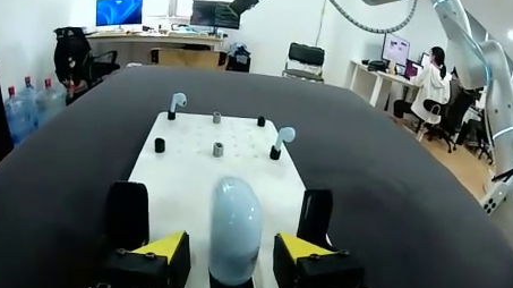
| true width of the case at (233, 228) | 2.3cm |
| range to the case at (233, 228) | 9.5cm |
